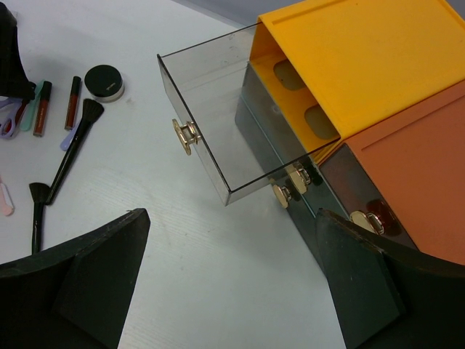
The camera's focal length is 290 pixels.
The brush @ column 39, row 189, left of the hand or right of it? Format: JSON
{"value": "left"}
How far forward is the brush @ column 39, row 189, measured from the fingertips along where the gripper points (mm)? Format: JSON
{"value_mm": 184}
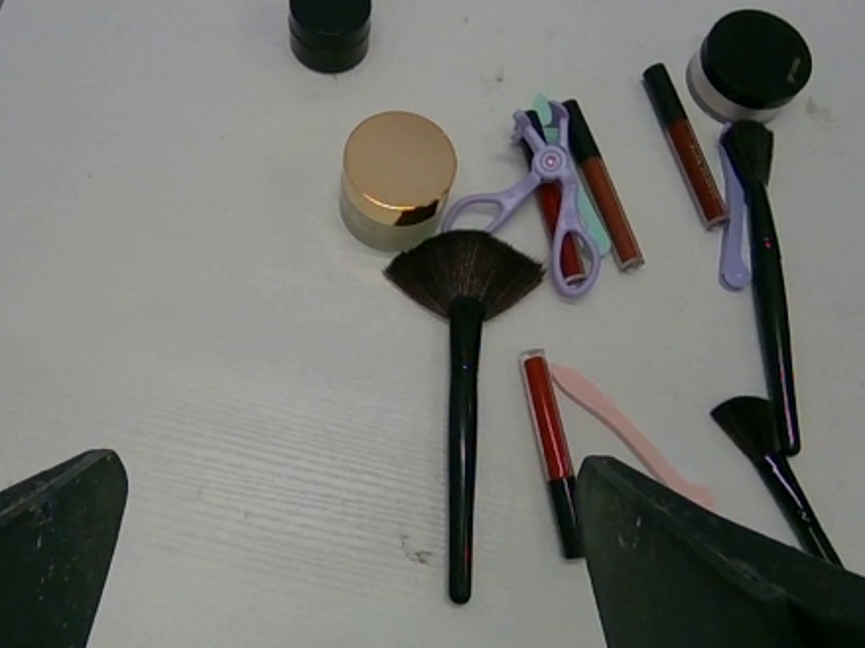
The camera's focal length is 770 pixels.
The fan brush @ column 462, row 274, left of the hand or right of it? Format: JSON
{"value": "right"}
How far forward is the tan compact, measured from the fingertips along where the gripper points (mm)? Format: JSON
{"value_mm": 236}
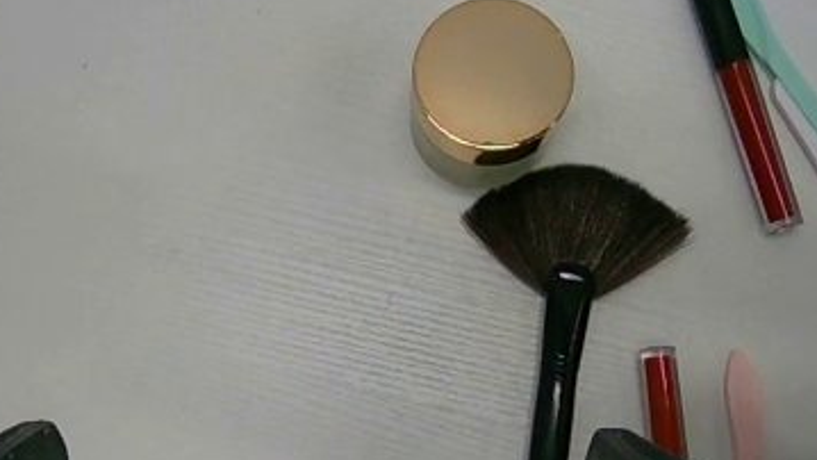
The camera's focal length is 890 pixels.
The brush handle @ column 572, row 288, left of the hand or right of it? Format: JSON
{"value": "right"}
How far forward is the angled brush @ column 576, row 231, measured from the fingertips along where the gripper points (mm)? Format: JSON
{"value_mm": 159}
